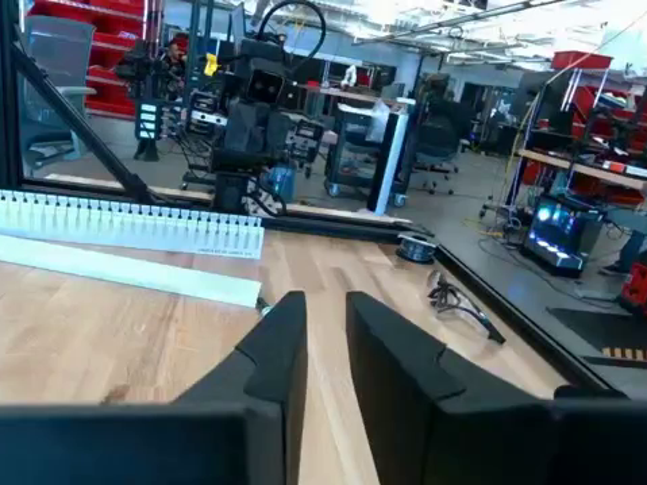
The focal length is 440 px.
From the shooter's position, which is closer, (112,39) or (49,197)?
(49,197)

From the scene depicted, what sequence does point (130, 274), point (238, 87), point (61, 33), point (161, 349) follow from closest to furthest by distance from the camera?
point (161, 349), point (130, 274), point (238, 87), point (61, 33)

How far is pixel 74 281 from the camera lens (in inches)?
17.04

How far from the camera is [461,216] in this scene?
12.891 feet

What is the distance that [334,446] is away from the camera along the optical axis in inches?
12.00

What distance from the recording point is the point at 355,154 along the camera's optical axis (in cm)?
358.2

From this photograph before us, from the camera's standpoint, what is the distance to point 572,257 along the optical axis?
9.926ft

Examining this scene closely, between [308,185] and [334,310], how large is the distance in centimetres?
309.7

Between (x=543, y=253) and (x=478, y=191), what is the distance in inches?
41.76

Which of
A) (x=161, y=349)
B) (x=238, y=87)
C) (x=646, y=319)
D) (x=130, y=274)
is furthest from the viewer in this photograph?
(x=646, y=319)

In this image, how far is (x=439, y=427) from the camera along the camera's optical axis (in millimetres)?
58

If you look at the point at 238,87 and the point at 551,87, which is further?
the point at 551,87

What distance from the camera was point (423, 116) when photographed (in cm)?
380.4

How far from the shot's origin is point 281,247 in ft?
2.107

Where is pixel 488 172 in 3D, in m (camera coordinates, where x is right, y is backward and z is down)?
(1.505, -4.191, -0.648)

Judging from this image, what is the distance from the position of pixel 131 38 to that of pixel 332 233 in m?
3.027

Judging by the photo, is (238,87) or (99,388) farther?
(238,87)

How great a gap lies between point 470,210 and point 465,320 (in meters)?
3.788

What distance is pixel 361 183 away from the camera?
3.587 metres

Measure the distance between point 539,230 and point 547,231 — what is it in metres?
0.062

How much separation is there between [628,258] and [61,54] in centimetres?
356.1

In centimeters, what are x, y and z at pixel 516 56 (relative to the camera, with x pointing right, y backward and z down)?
(179.7, -426.9, -174.9)

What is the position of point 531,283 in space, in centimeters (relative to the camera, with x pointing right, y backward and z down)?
(126.9, -281.5, 24.9)
